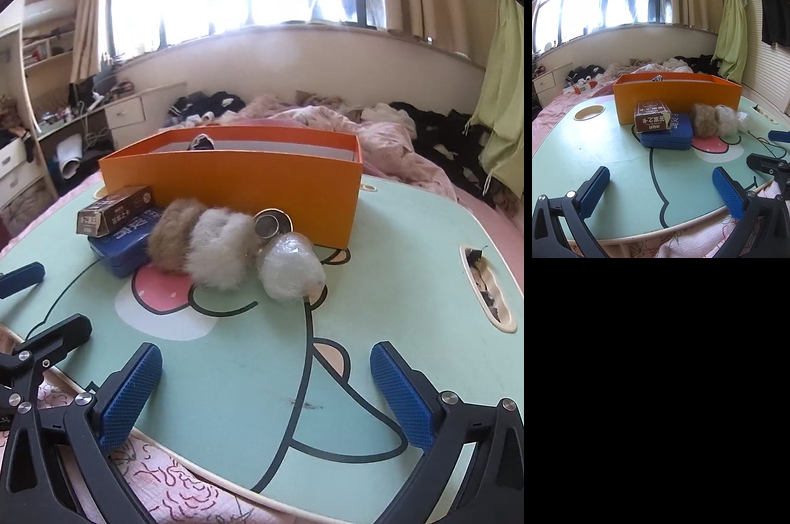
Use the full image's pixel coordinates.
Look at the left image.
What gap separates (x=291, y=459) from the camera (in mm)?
88

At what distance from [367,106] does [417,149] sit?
345 mm

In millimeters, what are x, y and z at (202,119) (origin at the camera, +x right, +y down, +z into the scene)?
(-290, -692, 1046)

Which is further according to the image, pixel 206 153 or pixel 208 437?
pixel 206 153

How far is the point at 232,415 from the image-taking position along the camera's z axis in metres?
0.106

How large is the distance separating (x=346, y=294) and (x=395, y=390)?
0.295ft

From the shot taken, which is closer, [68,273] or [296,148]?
[68,273]

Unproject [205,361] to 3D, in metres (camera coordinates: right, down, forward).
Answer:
(-0.032, 0.055, 0.129)

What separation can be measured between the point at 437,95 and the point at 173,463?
4.900 ft

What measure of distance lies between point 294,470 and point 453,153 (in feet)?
4.199

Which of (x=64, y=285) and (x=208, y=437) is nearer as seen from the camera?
(x=208, y=437)

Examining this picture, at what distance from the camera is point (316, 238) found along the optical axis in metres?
0.192

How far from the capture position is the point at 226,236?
0.145 meters

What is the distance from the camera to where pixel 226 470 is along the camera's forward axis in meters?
0.084

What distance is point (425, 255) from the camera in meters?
0.205

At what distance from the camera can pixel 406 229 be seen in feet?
0.774

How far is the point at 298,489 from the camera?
7.6 cm

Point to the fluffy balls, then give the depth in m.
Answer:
(201,246), 0.146 m
